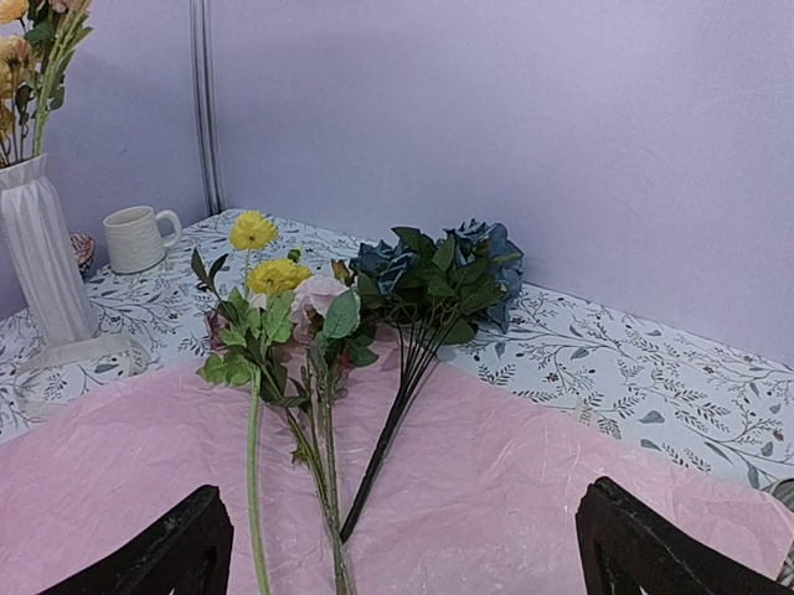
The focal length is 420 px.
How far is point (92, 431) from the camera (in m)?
0.311
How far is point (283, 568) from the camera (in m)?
0.238
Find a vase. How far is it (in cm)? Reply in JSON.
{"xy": [34, 244], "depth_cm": 34.5}
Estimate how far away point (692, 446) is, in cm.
32.4
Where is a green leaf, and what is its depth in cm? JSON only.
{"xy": [343, 319], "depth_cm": 40.9}
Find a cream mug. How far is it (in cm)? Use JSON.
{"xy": [137, 244], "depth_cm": 57.8}
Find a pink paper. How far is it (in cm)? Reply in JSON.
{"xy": [486, 476], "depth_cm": 30.7}
